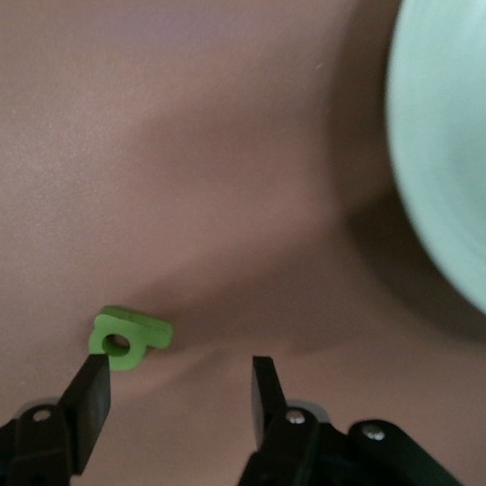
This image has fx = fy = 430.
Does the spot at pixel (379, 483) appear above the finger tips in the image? no
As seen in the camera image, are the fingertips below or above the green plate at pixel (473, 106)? below
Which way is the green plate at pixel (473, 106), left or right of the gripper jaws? right
